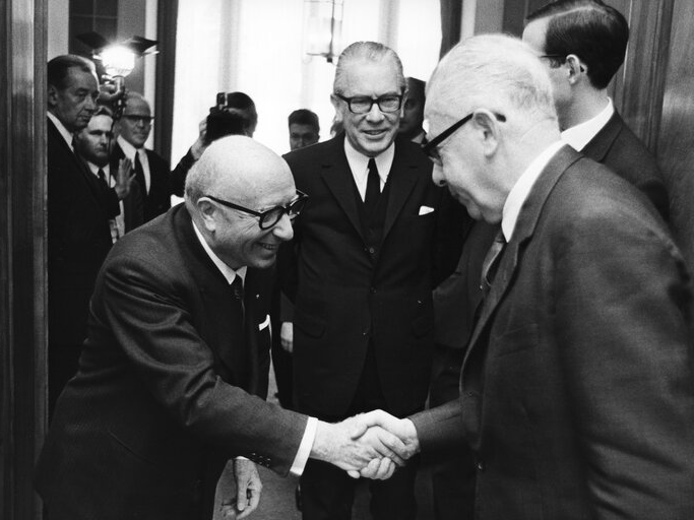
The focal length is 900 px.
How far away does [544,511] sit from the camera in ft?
4.49

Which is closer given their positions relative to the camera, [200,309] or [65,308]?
[200,309]

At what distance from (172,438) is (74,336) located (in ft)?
5.14

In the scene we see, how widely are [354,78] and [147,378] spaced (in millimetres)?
1220

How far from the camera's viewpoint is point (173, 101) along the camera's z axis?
26.4ft

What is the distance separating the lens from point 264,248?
6.75ft

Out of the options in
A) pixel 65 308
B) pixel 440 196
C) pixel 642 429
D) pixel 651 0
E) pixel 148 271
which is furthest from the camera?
pixel 65 308

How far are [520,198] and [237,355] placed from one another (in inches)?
34.8

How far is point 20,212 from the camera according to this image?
258cm

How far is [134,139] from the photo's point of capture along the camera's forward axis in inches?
207

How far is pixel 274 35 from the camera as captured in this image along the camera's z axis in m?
8.43

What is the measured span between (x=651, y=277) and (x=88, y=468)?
51.7 inches

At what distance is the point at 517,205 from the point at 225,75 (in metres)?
7.22

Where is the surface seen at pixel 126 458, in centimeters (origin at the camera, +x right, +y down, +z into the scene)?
(-48, 43, 194)

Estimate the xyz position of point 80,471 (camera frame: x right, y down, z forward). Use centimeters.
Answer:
(-58, 46, 197)

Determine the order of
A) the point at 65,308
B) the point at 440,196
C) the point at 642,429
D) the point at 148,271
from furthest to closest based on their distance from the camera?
1. the point at 65,308
2. the point at 440,196
3. the point at 148,271
4. the point at 642,429

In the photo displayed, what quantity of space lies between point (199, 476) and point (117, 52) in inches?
129

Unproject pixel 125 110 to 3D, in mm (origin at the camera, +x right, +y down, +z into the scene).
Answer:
(-1325, -897, 5395)

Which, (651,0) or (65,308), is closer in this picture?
(651,0)

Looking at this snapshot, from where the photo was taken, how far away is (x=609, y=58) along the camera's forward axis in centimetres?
220

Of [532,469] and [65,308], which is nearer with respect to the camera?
[532,469]

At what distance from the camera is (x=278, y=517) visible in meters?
3.59

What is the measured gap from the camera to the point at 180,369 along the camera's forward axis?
186cm
